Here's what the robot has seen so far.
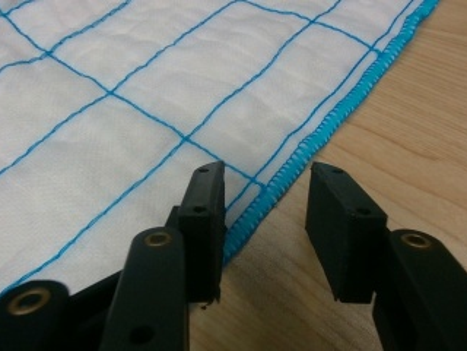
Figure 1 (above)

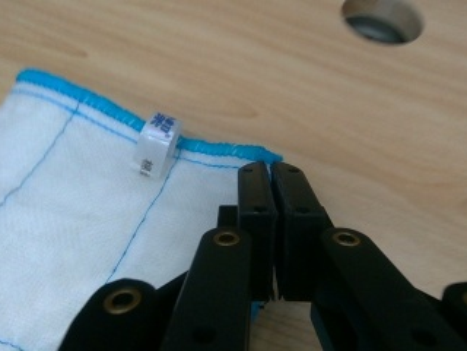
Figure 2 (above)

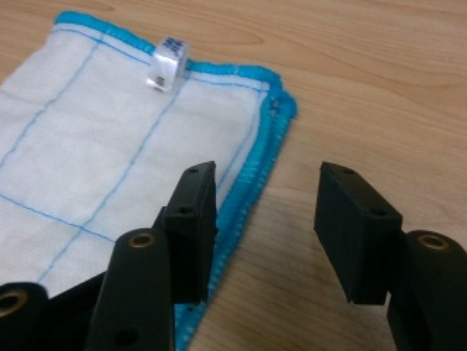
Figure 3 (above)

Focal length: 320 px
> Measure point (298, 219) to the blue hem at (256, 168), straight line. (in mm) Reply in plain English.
About 26 millimetres apart.
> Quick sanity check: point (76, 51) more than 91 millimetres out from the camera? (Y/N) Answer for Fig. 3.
Y
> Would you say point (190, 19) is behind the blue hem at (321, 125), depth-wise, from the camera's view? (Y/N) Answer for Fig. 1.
Y
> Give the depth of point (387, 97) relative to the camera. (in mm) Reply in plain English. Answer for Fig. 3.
Estimated at 142 millimetres.
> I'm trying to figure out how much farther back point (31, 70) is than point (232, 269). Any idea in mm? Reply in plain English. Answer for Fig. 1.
By about 54 millimetres.
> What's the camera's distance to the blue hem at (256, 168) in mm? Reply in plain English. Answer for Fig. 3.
About 129 millimetres from the camera.
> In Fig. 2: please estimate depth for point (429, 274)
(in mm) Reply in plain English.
Estimated at 123 millimetres.
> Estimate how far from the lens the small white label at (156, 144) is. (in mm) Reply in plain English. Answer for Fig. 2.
Looks like 118 millimetres.
